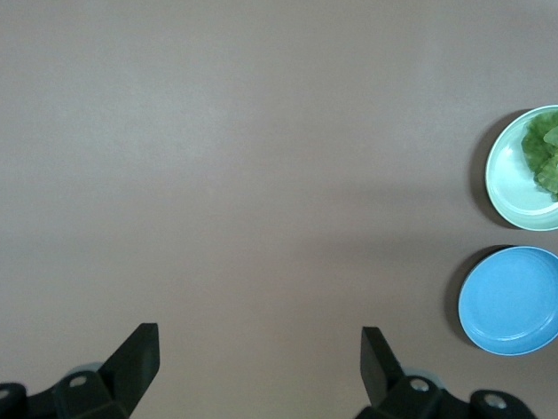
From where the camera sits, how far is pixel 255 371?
2.018ft

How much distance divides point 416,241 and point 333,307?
0.600ft

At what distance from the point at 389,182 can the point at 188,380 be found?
19.57 inches

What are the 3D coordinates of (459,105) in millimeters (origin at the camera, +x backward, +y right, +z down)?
(-546, 288, -167)

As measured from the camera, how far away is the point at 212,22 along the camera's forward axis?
52.6 cm

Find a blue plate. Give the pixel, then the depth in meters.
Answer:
(514, 300), 0.588 meters

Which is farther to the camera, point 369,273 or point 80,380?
point 369,273

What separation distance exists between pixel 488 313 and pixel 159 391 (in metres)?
0.604

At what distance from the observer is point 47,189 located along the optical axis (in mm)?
564

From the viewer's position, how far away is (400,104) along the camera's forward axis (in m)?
0.545

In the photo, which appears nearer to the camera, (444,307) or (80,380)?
(80,380)

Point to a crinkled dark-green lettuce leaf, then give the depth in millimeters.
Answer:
(545, 150), 542 millimeters

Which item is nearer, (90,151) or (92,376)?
(92,376)

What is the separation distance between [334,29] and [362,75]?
81 mm

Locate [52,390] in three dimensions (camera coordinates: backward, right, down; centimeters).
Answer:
(-10.3, -6.8, 5.4)

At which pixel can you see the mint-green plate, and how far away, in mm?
(510, 185), 559 mm

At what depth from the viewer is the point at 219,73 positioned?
0.537m

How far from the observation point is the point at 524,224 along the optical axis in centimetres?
55.5

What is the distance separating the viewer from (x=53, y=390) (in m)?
0.102

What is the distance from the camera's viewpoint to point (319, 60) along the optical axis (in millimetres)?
535
